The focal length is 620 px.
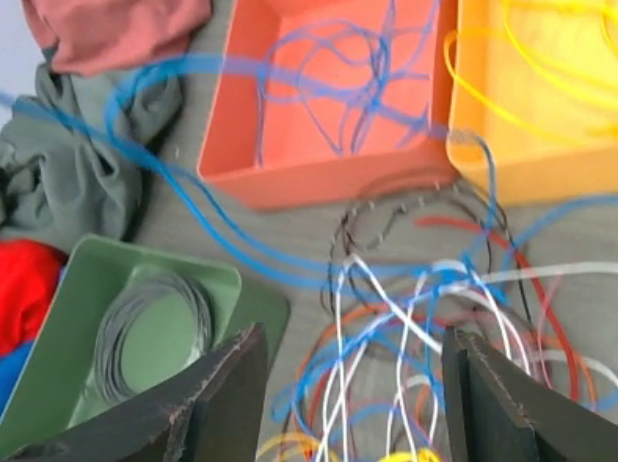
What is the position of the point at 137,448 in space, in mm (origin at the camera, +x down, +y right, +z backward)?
(27, -21, -76)

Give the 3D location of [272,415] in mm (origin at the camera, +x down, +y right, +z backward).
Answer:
(125, -25, -410)

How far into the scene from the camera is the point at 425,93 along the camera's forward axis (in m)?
0.446

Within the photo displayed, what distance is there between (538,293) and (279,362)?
18.2 cm

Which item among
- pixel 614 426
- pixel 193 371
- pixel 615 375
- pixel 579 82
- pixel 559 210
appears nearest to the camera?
pixel 614 426

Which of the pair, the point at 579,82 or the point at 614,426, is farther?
the point at 579,82

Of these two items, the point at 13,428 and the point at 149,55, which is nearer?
the point at 13,428

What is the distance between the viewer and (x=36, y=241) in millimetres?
556

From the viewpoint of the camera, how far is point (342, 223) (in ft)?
1.399

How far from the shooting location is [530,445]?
77mm

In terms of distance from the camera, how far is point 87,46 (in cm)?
60.4

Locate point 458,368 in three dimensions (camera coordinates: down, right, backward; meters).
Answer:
(0.032, 0.034, -0.136)

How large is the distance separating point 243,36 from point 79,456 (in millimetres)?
481

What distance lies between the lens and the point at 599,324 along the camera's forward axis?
0.319 metres

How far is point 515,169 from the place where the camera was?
32.9 centimetres

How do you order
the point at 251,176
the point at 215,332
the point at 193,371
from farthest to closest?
the point at 215,332, the point at 251,176, the point at 193,371

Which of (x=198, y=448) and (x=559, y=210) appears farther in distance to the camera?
(x=559, y=210)

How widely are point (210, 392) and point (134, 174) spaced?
1.532 ft

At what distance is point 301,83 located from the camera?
1.704 feet

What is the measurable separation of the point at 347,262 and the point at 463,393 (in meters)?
0.297

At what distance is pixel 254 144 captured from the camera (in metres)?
0.511

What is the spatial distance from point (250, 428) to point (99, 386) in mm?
406

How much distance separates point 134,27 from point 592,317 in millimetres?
488
